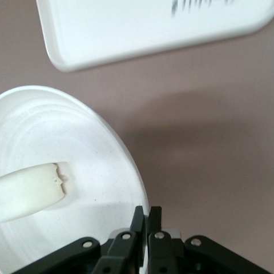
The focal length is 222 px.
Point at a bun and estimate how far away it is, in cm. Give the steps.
Position in the image: (26, 192)
Edges: (18, 170), (32, 213)
Apparent size = √((32 - 18)² + (213 - 170)²) = 45 px
True size ≈ 3.7 cm
Depth = focal length × true size / apparent size = 222 × 3.7 / 45 = 18.3 cm
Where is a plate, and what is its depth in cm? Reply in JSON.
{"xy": [64, 142], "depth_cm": 18.1}
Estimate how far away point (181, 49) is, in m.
0.262
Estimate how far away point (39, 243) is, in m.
0.207
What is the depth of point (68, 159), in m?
0.185
